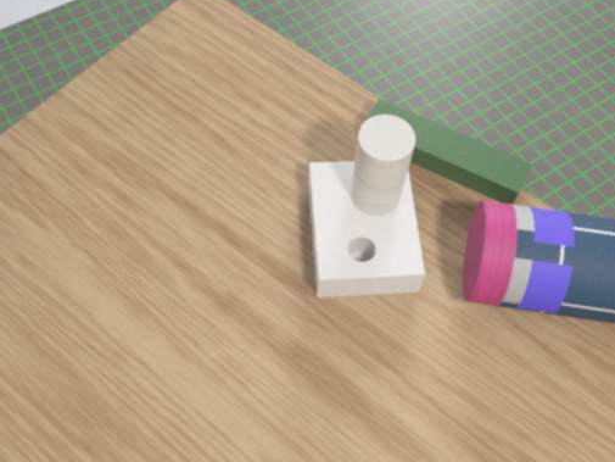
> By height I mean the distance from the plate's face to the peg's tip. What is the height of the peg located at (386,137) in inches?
2.0
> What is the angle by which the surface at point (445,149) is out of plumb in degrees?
90
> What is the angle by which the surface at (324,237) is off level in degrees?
0
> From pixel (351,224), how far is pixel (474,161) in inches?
3.4
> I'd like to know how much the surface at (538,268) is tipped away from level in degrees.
38
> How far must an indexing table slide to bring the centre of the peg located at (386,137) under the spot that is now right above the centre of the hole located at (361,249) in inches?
1.4
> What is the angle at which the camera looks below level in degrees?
61
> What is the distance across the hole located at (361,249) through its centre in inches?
0.6
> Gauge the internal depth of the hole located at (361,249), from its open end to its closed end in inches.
0.6
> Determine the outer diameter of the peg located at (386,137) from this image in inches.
1.1
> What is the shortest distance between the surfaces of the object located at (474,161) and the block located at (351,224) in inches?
0.6
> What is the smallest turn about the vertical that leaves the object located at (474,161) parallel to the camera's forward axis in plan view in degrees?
64
